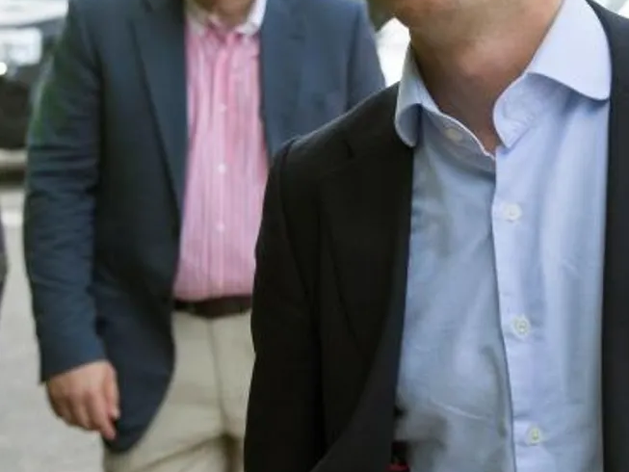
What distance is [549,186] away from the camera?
6.78 ft

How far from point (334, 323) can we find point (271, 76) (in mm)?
2403

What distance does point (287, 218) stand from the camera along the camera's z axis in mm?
2270

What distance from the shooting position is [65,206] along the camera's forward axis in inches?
179

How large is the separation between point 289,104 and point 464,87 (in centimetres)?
243

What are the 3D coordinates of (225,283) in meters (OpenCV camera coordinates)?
(-0.19, 0.10, 4.53)

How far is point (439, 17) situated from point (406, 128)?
159mm

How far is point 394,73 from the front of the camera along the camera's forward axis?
41.3 ft

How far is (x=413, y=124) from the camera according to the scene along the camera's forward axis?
7.11 ft

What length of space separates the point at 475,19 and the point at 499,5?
28mm

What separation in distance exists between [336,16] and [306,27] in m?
0.09

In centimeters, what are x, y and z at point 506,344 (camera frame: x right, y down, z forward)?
(19, 11, 205)

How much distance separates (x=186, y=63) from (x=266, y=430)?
233cm

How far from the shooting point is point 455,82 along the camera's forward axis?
2.13 meters

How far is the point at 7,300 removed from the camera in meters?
10.7

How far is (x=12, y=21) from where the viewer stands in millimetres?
14121

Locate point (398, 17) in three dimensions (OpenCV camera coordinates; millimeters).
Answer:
(85, -221, 2132)

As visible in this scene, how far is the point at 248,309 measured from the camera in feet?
15.3
